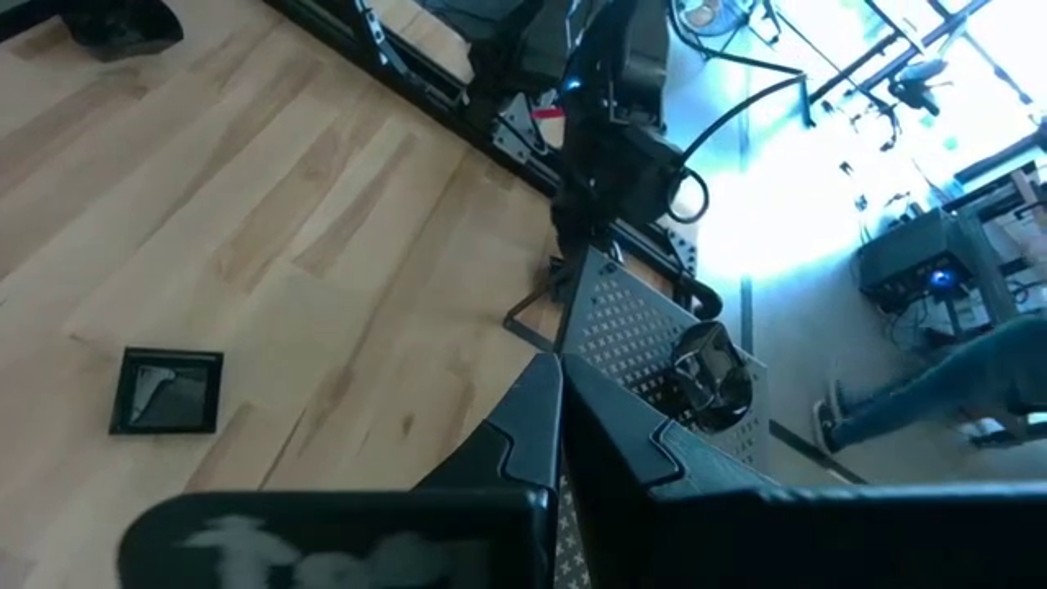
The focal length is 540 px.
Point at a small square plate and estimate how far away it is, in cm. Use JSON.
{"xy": [166, 403], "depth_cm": 37.6}
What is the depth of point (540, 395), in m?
0.085
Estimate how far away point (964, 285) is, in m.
3.095
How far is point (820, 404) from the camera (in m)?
2.489
